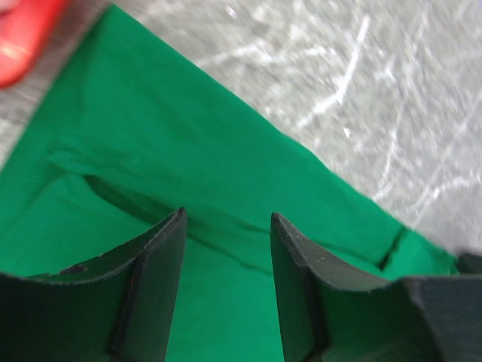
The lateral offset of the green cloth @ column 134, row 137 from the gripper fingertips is 73 mm left.
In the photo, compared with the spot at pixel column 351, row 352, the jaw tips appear higher.
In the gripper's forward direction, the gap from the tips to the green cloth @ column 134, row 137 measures 81 mm.
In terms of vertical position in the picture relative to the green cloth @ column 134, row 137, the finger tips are further down.
